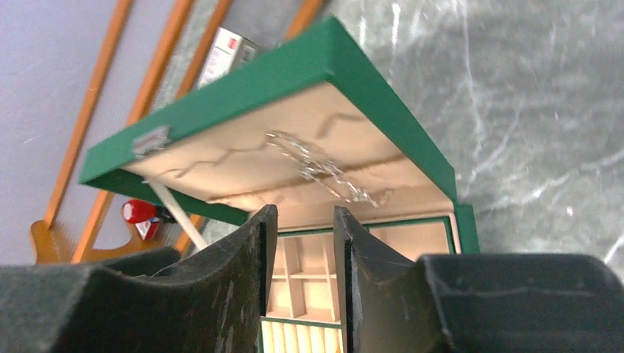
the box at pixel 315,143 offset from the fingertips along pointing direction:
6 centimeters.
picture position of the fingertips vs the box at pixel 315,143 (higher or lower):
Lower.
